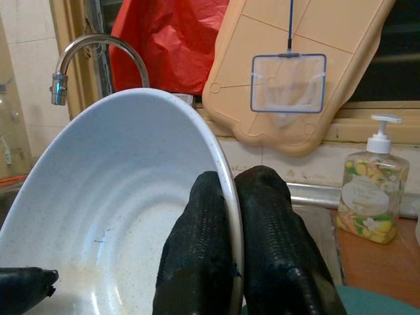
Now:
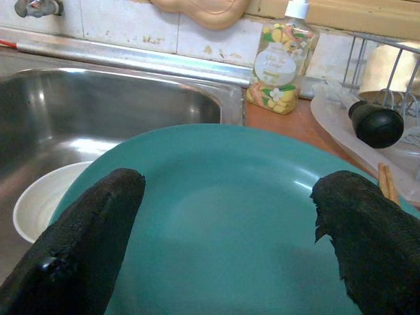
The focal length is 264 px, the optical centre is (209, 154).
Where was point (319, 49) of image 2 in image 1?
[411, 166]
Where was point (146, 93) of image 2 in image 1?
hidden
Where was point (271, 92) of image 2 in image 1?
[364, 222]
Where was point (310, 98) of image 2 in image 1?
[413, 218]
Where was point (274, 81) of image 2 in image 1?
[366, 211]
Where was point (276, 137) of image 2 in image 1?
[385, 303]
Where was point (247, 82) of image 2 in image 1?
[335, 203]
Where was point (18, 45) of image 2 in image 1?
hidden
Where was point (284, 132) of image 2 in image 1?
[390, 273]
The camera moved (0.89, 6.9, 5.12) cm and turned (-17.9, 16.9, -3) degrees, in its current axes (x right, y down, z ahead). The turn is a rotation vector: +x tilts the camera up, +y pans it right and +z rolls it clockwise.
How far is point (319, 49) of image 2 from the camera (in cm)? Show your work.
Match in image 1: (411, 166)
Lens distortion: small
Corrected for the turn = (411, 166) rotated by (17.9, -16.9, 3) degrees = (312, 93)
Parallax in y = 93 - 49 = 44 px
Pixels from centre = 93 - 154 = -61 px
Depth = (focal length · move down - pixels from centre · move ahead) / parallax = (264 · 6.9 - (-61) · 5.12) / 44 = (1821.6 - (-312.32)) / 44 = 2133.92 / 44 = 48.5 cm
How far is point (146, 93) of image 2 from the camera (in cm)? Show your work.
Match in image 1: hidden, so can't triangulate
Depth by eye ≈ 45.5 cm
